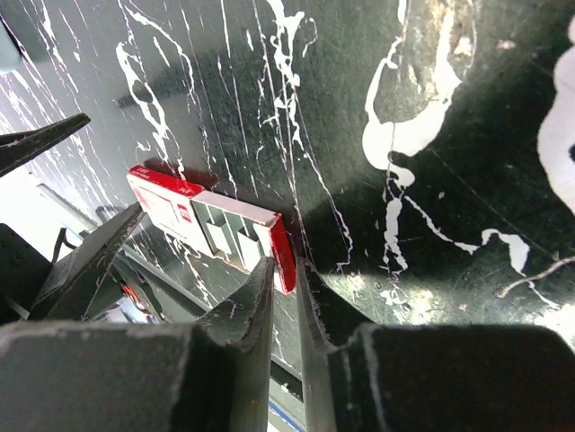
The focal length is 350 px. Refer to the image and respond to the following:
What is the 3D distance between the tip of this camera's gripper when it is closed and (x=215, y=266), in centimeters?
9.3

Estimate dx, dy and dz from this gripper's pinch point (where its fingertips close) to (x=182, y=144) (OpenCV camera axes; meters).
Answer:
(-0.049, -0.055, 0.016)

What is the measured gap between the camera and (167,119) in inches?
6.38

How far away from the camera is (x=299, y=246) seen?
0.476ft

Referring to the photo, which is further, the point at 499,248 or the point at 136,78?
the point at 136,78

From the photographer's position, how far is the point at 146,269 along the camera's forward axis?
0.393 m

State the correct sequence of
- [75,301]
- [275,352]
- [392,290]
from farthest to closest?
[275,352]
[75,301]
[392,290]

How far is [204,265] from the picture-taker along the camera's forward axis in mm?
242

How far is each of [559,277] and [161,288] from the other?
369 millimetres

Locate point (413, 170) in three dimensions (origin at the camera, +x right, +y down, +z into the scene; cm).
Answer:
(3.1, -1.3, 8.9)

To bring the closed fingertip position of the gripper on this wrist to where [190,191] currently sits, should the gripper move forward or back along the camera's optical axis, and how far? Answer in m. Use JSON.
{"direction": "forward", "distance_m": 0.025}

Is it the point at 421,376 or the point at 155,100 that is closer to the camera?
the point at 421,376

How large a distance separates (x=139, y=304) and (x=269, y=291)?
1.431 ft

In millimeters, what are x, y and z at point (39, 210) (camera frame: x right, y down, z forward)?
(-484, -19, 670)

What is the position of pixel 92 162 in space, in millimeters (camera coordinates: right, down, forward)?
(-165, -48, 291)

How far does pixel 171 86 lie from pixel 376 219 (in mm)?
100

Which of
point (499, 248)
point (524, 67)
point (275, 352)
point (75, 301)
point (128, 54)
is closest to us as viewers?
point (524, 67)

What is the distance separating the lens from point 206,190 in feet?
0.561

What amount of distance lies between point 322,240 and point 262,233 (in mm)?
24

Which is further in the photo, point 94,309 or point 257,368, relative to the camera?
point 94,309

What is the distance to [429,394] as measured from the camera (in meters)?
0.030

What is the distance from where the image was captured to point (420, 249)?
102mm

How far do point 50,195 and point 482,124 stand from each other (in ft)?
2.248

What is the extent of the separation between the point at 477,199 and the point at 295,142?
56 mm

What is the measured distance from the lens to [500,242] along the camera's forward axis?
0.084 meters

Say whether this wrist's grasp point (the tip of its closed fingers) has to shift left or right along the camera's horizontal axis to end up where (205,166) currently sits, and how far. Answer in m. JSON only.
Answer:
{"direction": "left", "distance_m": 0.038}

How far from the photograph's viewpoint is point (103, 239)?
0.681 ft
